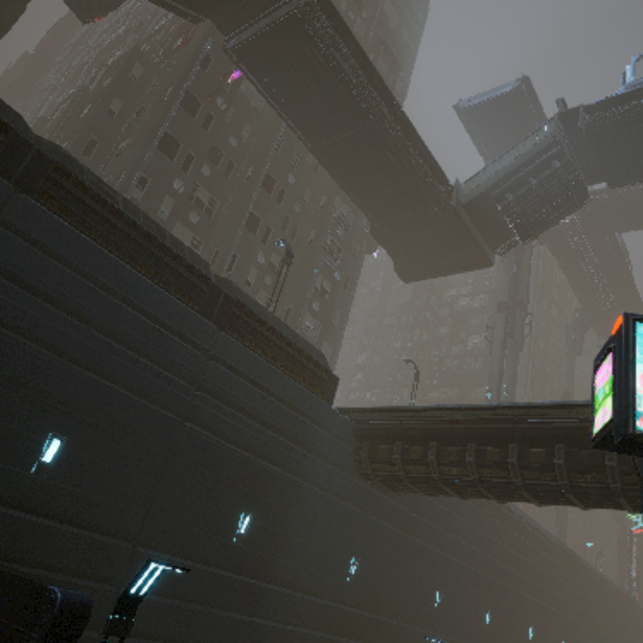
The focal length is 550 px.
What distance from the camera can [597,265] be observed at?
5211 centimetres

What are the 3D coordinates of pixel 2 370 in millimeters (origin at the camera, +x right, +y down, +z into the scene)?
(-6440, 1004, 11425)

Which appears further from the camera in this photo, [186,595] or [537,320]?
[537,320]

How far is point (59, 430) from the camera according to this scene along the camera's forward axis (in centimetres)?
1230

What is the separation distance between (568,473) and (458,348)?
55.6 m

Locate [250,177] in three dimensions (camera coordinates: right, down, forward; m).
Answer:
(-4.03, -8.21, 32.06)

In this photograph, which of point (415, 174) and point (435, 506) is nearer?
point (435, 506)

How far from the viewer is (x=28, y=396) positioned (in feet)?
39.1

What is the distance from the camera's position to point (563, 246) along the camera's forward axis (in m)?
51.0

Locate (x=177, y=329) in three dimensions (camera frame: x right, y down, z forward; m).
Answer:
(-3.77, 0.22, 14.73)

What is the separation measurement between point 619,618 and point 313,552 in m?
42.1

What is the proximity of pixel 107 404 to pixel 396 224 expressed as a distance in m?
22.6

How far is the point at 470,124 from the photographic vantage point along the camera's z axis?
42.8 metres

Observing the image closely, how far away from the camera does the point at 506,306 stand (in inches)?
1739

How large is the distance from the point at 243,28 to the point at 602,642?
47.6 m

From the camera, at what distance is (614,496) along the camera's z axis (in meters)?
14.7

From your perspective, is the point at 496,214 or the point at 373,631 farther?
the point at 496,214

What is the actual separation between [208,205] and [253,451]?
18555 mm

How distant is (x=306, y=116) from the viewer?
26.9m

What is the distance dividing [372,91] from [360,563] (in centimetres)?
1995

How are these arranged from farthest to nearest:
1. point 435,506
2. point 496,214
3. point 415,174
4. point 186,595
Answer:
point 496,214, point 415,174, point 435,506, point 186,595

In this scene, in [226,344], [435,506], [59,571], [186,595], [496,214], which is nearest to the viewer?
[59,571]

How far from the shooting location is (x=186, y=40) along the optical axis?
3209 cm
